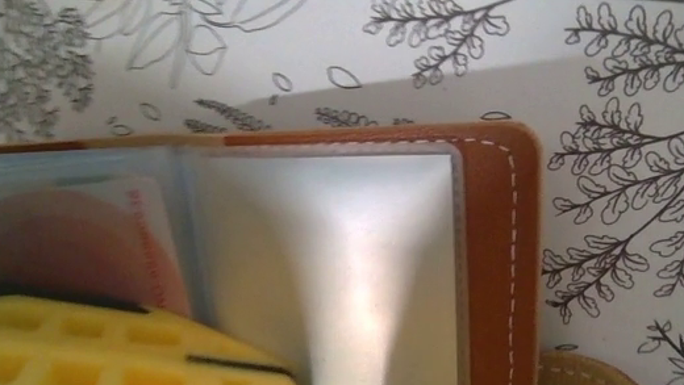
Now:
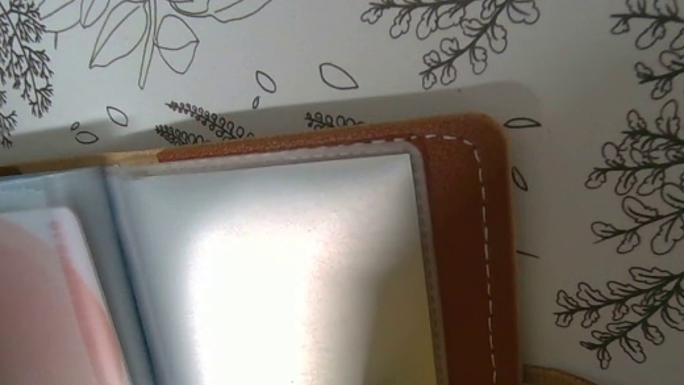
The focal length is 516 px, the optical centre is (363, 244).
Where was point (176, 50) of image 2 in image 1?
[205, 55]
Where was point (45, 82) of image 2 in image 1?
[86, 82]
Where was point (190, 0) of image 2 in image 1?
[218, 13]
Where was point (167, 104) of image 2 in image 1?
[195, 101]
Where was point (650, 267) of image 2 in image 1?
[601, 235]
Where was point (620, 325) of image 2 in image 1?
[578, 285]
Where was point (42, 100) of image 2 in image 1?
[83, 98]
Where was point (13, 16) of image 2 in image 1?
[60, 25]
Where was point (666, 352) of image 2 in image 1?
[615, 308]
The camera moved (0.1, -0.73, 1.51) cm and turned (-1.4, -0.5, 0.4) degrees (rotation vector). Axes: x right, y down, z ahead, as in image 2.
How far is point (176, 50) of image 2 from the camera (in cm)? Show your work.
In image 1: (205, 55)
Lens distortion: small
Corrected for the turn = (205, 55) rotated by (1.4, 0.5, -0.4) degrees = (207, 42)
Parallax in x = 207 - 176 = 31 px
Pixels from centre = 207 - 363 = -156 px
Depth = (focal length · move right - pixels from centre · move ahead) / parallax = (516 · 0.1 - (-156) · 1.51) / 31 = (51.6 - (-235.56)) / 31 = 287.16 / 31 = 9.3 cm
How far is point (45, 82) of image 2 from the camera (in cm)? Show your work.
In image 1: (86, 82)
Lens distortion: small
Corrected for the turn = (86, 82) rotated by (1.4, 0.5, -0.4) degrees = (88, 71)
Parallax in x = 88 - 45 = 43 px
Pixels from centre = 88 - 363 = -275 px
Depth = (focal length · move right - pixels from centre · move ahead) / parallax = (516 · 0.1 - (-275) · 1.51) / 43 = (51.6 - (-415.25)) / 43 = 466.85 / 43 = 10.9 cm
